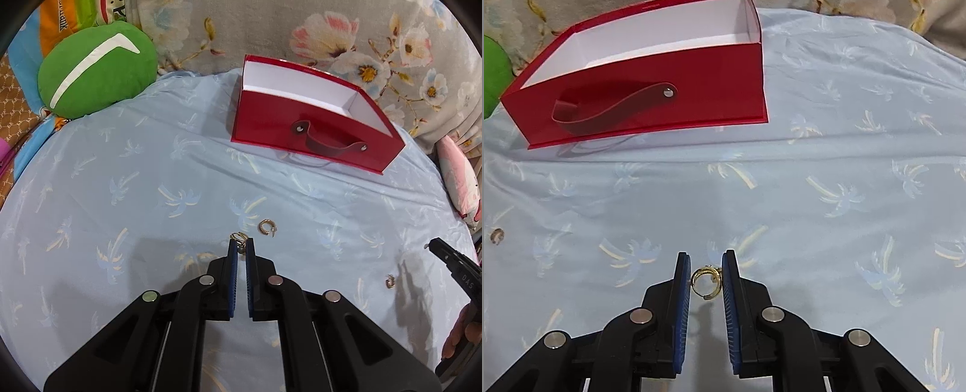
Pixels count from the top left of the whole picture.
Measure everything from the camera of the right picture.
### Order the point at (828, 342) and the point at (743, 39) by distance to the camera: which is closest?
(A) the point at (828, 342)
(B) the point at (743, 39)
(A)

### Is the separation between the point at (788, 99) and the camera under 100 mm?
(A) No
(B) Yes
(A)

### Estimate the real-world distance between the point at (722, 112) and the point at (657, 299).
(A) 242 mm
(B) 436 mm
(A)

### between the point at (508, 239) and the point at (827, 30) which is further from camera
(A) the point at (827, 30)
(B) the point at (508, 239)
(A)

